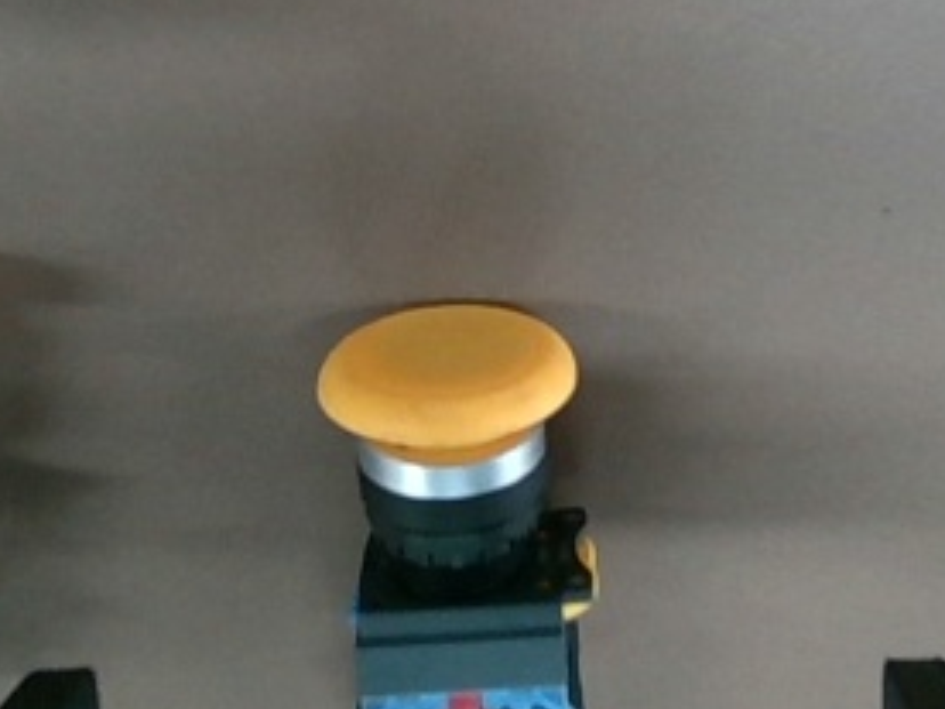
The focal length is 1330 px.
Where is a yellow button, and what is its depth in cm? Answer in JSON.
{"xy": [439, 385], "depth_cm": 19.9}
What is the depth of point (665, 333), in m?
0.225
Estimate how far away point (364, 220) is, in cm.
21.8
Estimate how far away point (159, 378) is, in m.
0.224
